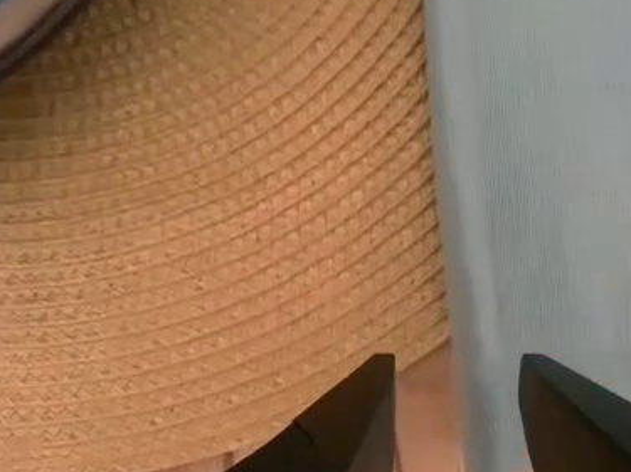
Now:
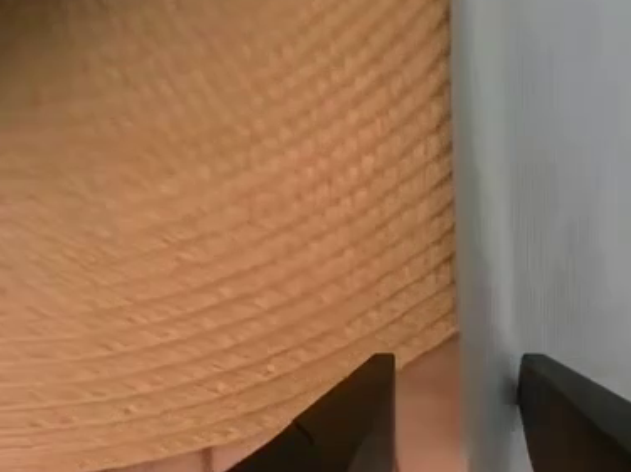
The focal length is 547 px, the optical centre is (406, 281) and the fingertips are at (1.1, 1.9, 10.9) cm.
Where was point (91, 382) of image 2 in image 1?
[123, 397]
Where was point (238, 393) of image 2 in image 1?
[250, 403]
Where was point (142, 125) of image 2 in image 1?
[161, 172]
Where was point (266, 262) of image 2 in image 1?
[273, 287]
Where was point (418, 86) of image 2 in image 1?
[399, 128]
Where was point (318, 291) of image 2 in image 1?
[319, 310]
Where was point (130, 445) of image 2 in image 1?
[156, 453]
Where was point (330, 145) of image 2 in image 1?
[324, 182]
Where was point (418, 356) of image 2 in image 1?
[414, 361]
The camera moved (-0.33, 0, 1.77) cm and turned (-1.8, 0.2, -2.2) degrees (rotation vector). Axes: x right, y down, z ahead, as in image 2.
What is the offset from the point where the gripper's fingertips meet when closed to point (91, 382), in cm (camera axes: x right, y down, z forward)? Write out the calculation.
Same point in image 1: (123, 397)
Lens distortion: small
Corrected for the turn = (123, 397) rotated by (1.8, -0.2, 2.2) degrees = (118, 368)
Parallax in x = 118 - 91 = 27 px
Pixels from centre = 118 - 406 = -288 px
Depth = (focal length × move right - pixels from centre × move ahead) / parallax = (547 × (-0.33) - (-288) × 1.77) / 27 = (-180.51 - (-509.76)) / 27 = 329.25 / 27 = 12.2 cm
Right of the camera = (x - centre x) × depth / focal length = (91 - 406) × 12.2 / 547 = -7.0 cm
Down from the camera = (y - centre y) × depth / focal length = (382 - 281) × 12.2 / 547 = 2.3 cm
Offset = (right, down, depth) - fingertips = (-7.0, 2.3, 12.2) - (1.1, 1.9, 10.9) = (-8.1, 0.4, 1.3) cm
Would the fingertips close on that exact spot? no
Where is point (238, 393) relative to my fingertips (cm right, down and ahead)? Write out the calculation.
Same point in image 1: (250, 403)
Lens distortion: small
Corrected for the turn = (250, 403) rotated by (1.8, -0.2, 2.2) degrees = (245, 379)
Parallax in y = 379 - 393 = -14 px
Pixels from centre = 379 - 281 = 98 px
Depth = (focal length × move down - pixels from centre × move ahead) / parallax = (547 × 0 - 98 × 1.77) / (-14) = (0 - 173.46) / (-14) = -173.46 / (-14) = 12.4 cm
Right of the camera = (x - centre x) × depth / focal length = (238 - 406) × 12.4 / 547 = -3.8 cm
Down from the camera = (y - centre y) × depth / focal length = (393 - 281) × 12.4 / 547 = 2.5 cm
Offset = (right, down, depth) - fingertips = (-3.8, 2.5, 12.4) - (1.1, 1.9, 10.9) = (-4.9, 0.6, 1.5) cm
Would the fingertips close on that exact spot? maybe
